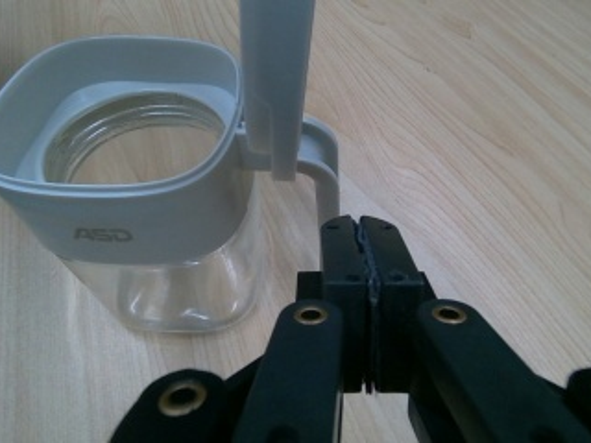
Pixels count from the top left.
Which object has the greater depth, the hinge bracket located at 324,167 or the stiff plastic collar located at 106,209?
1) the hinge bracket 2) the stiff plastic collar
1) the hinge bracket
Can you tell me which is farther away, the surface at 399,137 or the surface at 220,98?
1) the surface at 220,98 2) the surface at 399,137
2) the surface at 399,137
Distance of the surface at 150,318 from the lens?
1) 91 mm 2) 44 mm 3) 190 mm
3) 190 mm
